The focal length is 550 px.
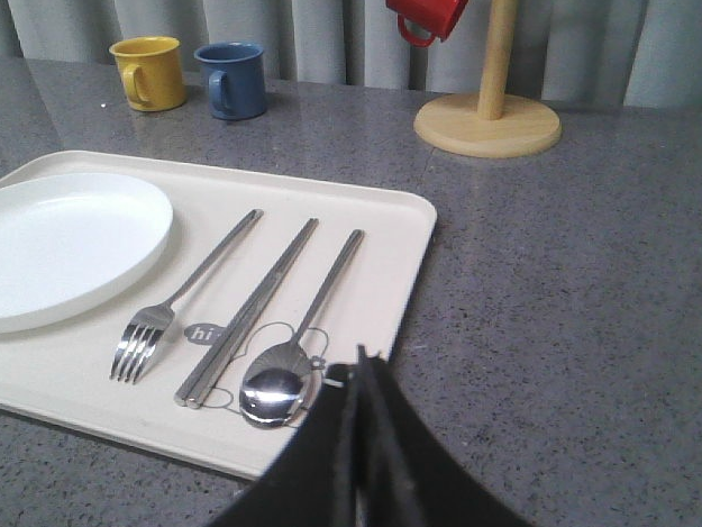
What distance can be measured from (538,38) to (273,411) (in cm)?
54.5

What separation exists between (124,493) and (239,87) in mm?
451

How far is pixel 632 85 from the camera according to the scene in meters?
0.62

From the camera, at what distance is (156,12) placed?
0.73 m

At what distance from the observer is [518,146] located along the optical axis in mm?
527

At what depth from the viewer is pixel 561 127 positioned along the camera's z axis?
55.9 cm

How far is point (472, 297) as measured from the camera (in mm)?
364

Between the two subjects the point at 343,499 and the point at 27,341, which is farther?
the point at 27,341

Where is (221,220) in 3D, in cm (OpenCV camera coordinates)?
(-10.4, -3.4, 44.4)

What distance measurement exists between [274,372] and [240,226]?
16.0cm

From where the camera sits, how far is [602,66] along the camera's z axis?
62.8cm

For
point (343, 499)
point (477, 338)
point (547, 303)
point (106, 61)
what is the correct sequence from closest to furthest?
point (343, 499), point (477, 338), point (547, 303), point (106, 61)

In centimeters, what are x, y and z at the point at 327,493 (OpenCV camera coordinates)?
(-0.3, 2.8, 6.9)

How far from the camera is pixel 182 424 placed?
0.29 meters

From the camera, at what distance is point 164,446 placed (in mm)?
271

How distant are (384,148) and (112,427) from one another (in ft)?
1.20

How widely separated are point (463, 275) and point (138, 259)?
0.23m

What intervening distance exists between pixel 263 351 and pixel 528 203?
264 mm

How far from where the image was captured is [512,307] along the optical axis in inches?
14.02

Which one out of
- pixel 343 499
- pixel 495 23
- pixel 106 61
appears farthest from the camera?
pixel 106 61

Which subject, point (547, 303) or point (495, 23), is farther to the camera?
point (495, 23)

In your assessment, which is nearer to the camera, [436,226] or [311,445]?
[311,445]

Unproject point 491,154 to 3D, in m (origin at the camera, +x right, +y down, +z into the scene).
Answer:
(0.134, -0.104, 0.527)
